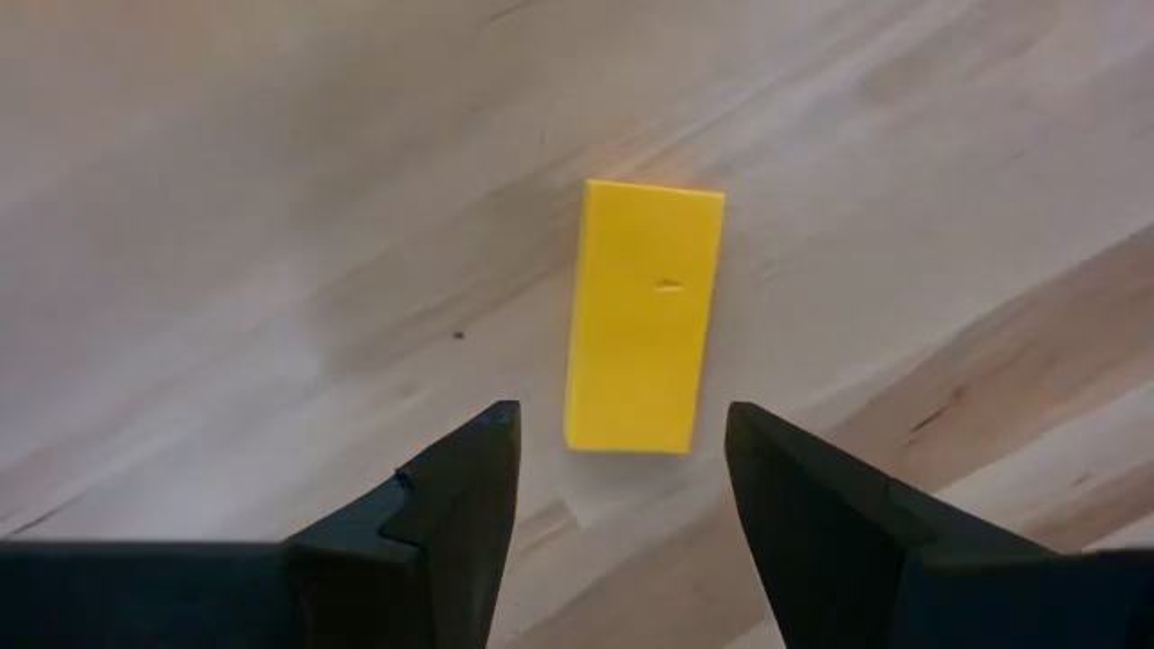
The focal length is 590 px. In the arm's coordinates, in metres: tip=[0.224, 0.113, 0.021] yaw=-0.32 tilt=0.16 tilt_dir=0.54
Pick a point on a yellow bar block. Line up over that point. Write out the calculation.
Yellow bar block: pixel (644, 338)
Where the gripper would land: (615, 391)
Gap right in the picture ≈ 0.006 m
Gap up in the picture ≈ 0.013 m
Picture right, in the arm's axes = (cos(yaw), sin(yaw)) = (cos(-0.32), sin(-0.32)) = (0.949, -0.315)
Picture up, in the arm's axes = (-sin(yaw), cos(yaw)) = (0.315, 0.949)
Move = gap right × picture right + gap up × picture up = 0.006 × (0.949, -0.315) + 0.013 × (0.315, 0.949) = (0.010, 0.010) m
Target = tip + move = (0.224, 0.113) + (0.010, 0.010) = (0.234, 0.123) m
Length of the move = √(0.010² + 0.010²) = 0.014 m
Already lined up (within 0.02 m)? 0.014 < 0.02, so yes
